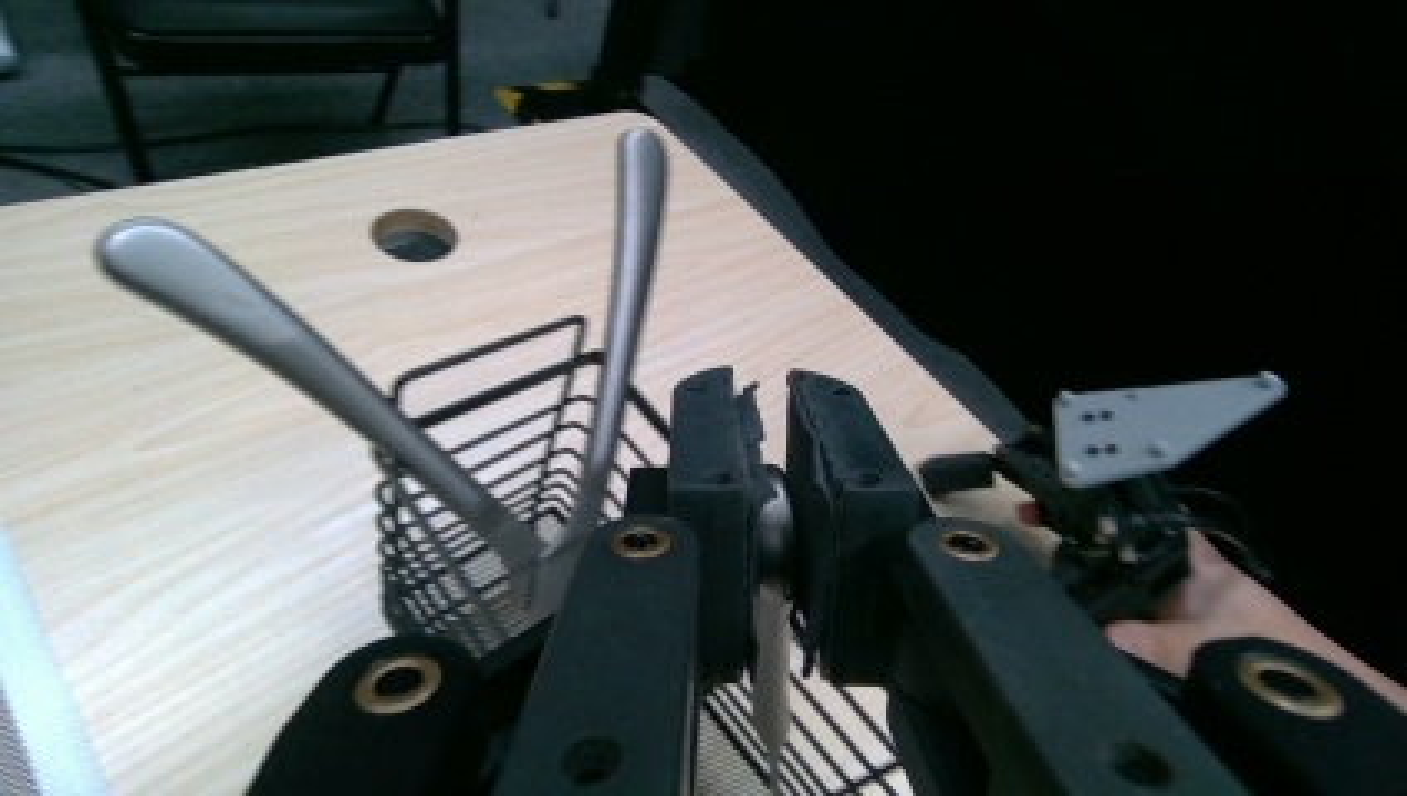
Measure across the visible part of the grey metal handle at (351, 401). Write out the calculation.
True size ≈ 13.0 cm
Endpoints: (113, 225), (540, 541)
Apparent size = √((540 − 113)² + (541 − 225)²) = 531 px
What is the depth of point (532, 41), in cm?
187.9
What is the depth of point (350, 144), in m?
1.39
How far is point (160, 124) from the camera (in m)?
1.28
